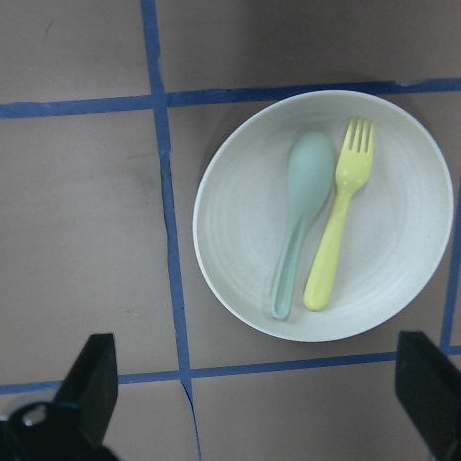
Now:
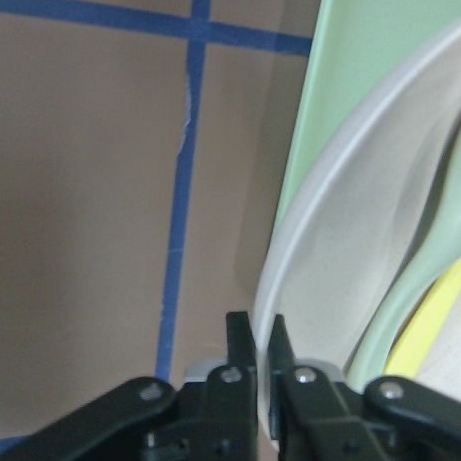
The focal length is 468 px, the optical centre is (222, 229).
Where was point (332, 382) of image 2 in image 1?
on the gripper
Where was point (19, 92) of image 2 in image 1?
out of view
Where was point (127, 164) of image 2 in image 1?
out of view
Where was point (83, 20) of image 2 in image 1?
out of view
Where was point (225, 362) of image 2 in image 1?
on the gripper
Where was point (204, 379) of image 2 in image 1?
on the gripper
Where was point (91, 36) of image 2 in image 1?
out of view
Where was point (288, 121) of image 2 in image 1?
out of view
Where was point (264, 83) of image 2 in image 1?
out of view
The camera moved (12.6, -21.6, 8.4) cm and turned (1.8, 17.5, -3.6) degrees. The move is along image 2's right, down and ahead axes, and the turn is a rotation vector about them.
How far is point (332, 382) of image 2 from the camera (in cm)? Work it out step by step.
Match in image 1: it moves with the camera, so can't triangulate
Depth ≈ 10.8 cm
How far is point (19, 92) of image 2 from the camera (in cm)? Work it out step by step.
Match in image 1: out of view, so can't triangulate
Depth ≈ 21.9 cm
